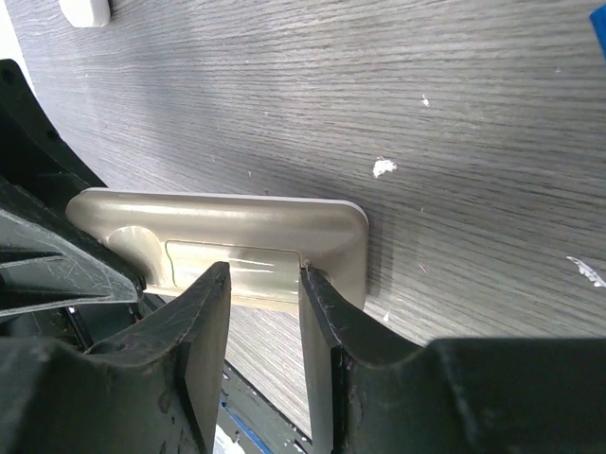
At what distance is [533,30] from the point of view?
3.81 inches

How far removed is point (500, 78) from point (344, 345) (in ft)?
0.255

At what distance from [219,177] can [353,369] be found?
0.190 metres

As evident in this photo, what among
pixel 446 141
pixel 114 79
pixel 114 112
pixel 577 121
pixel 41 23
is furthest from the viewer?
pixel 41 23

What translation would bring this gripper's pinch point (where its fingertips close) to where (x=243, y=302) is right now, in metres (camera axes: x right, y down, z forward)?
(-0.010, 0.013, 0.017)

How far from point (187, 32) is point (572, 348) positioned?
0.215 metres

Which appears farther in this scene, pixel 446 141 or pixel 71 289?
pixel 71 289

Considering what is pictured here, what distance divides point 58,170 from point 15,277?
5.3 centimetres

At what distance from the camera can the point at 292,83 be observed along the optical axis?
0.527 ft

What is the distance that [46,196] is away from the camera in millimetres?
185

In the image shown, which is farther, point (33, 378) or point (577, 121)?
point (577, 121)

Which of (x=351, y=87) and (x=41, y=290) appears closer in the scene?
(x=351, y=87)

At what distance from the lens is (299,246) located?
0.149 m

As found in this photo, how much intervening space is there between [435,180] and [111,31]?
10.04 inches

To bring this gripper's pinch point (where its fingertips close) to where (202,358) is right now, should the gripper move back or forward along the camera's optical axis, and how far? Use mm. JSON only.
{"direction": "back", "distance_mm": 61}

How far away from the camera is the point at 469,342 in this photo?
0.116ft

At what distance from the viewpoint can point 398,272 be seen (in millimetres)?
154

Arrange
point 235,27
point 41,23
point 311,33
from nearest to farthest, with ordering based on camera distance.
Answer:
1. point 311,33
2. point 235,27
3. point 41,23

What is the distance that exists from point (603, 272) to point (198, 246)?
4.99 inches

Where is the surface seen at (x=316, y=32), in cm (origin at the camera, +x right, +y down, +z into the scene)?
(0.5, -6.8, 14.3)

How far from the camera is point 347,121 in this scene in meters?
0.146

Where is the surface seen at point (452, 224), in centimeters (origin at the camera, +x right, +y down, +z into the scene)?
(4.6, -0.1, 13.0)

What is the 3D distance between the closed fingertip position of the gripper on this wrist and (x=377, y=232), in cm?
4.5

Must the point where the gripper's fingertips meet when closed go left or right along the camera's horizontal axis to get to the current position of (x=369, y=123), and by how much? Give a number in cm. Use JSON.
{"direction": "right", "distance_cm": 3.7}

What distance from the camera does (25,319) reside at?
391mm

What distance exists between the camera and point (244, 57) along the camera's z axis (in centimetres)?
17.7

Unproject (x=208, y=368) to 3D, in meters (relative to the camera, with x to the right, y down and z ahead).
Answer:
(-0.023, 0.035, 0.099)
